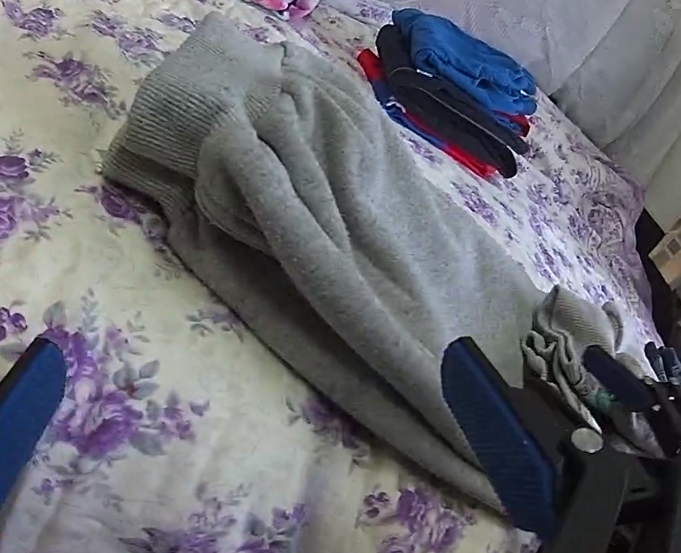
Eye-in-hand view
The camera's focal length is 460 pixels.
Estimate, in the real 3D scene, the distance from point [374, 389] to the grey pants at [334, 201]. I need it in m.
0.07 m
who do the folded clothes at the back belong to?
i can't tell who owns them from a photo.
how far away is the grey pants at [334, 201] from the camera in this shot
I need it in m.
0.17 m
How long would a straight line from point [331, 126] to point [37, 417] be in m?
0.15 m
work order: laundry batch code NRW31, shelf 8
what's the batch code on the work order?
NRW31
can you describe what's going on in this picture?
a gripper is near a grey, ribbed-edge piece of clothing lying on a purple floral bedspread, with a small stack of folded clothes behind it.
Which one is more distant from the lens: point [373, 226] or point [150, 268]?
point [373, 226]
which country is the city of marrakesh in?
morocco
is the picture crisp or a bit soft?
a bit soft and grainy
